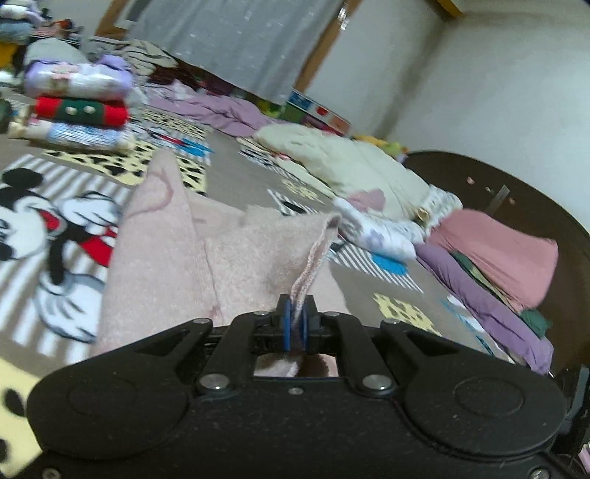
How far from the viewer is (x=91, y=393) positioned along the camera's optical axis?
0.043 m

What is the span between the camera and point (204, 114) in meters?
1.171

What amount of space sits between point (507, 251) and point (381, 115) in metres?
1.518

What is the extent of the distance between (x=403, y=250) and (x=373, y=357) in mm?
647

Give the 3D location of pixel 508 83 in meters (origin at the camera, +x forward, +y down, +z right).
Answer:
(1.066, -0.913, 1.262)

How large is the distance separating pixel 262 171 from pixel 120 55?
1.078 metres

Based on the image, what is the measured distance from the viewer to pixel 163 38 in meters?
1.153

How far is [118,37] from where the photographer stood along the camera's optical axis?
1.091m

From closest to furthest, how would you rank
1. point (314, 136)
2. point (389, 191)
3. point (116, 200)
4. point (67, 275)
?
point (67, 275) < point (116, 200) < point (389, 191) < point (314, 136)

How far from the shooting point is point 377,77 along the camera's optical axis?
175.9 cm

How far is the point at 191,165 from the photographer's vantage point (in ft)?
1.860

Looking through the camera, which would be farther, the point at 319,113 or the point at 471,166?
the point at 319,113

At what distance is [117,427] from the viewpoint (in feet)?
0.119

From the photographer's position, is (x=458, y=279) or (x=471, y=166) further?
(x=471, y=166)

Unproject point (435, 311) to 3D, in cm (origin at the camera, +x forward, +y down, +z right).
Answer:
(53.0, 16.3, 30.3)

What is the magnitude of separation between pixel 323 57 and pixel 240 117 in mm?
826

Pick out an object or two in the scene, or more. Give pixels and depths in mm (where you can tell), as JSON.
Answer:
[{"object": "dark headboard", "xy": [516, 192], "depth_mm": 957}, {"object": "patterned brown blanket", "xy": [236, 177]}, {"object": "pale pink fuzzy garment", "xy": [177, 258]}, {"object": "cream quilt", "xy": [342, 162], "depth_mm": 1041}]

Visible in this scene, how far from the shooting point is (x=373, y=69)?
1.717 m
